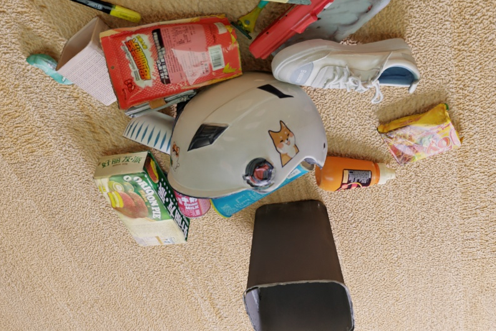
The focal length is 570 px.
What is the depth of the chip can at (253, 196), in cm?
111.1
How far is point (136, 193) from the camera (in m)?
1.135
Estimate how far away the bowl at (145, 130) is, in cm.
104.3
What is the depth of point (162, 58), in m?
0.863
